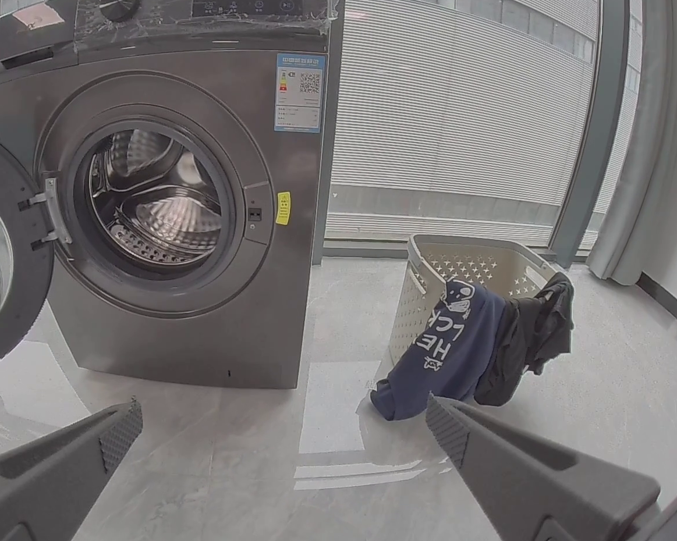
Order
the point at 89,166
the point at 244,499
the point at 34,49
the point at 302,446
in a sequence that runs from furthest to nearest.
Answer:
the point at 302,446 > the point at 244,499 > the point at 89,166 > the point at 34,49

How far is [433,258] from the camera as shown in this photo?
835mm

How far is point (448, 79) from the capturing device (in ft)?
3.724

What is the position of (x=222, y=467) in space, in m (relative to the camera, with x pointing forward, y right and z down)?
(0.533, -0.222, 0.415)

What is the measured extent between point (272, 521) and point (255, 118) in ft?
2.286

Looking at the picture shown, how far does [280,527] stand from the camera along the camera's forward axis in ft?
1.500

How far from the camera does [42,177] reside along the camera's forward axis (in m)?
0.361

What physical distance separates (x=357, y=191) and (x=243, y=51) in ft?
3.323

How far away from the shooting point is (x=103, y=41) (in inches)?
10.82

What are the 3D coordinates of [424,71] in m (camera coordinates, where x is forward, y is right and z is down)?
(1.103, 0.383, -0.804)

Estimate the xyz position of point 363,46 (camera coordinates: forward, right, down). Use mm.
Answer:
(1009, 131, -863)

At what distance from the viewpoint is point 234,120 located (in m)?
0.392

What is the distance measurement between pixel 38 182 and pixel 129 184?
0.317 m

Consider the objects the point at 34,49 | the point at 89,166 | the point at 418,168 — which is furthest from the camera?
the point at 418,168

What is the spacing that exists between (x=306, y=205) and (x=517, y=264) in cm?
68.9

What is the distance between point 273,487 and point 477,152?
4.887 feet

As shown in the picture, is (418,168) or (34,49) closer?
(34,49)

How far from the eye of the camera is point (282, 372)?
679 mm

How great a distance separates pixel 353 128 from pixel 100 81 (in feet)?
3.298

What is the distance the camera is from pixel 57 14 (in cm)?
22.9

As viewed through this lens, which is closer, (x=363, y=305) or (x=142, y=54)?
(x=142, y=54)

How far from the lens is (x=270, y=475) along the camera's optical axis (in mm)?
542

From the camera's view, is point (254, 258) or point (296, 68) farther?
point (254, 258)
